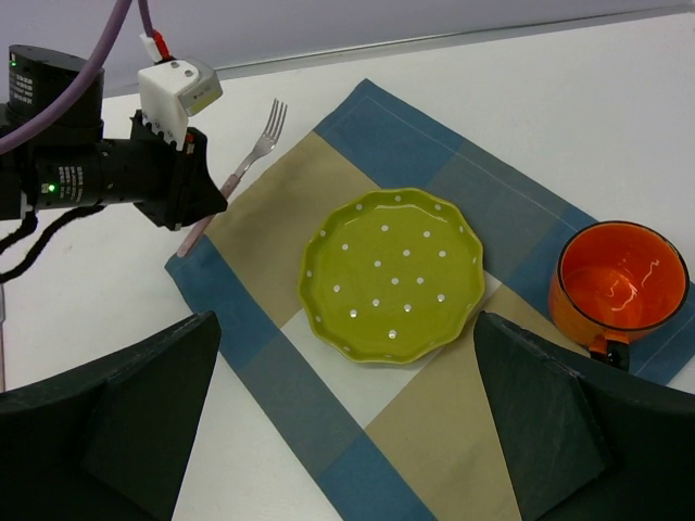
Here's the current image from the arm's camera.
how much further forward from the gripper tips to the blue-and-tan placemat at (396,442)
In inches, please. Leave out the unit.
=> 1.9
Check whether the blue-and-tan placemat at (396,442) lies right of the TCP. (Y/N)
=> Y.
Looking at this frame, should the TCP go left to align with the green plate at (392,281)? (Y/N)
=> N.
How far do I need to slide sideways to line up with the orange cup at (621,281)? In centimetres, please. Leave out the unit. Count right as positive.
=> 24.8
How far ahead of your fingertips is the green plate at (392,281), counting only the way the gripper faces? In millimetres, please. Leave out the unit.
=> 195
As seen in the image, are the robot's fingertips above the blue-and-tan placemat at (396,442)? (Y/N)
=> Y.
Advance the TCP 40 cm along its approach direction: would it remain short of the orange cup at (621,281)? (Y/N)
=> N.
